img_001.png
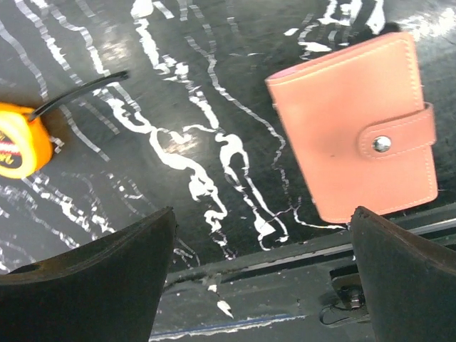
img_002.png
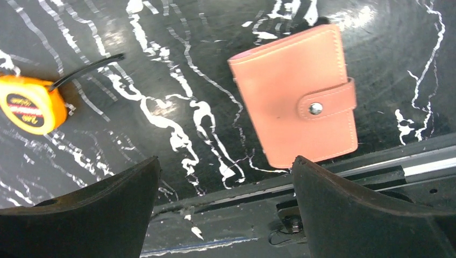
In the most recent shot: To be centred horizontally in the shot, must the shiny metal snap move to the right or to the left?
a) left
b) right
a) left

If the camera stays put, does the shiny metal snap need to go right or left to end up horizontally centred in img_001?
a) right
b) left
b) left

